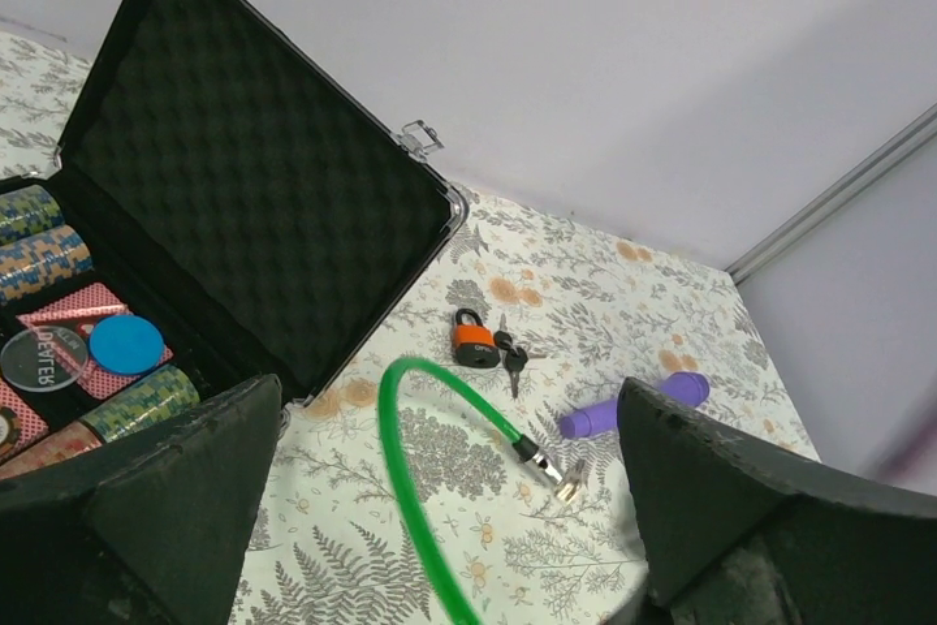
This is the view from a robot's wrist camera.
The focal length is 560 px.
Relative to the jaws, the side-to-side position of the black case located at <260, 215> is 14 centimeters to the left.
The lateral correction needed for the blue disc is to the left.
The straight-line distance between the gripper tips and the orange padlock is 44 centimeters.
Along the camera's viewing axis, the black case located at <260, 215> is 42 centimeters out.
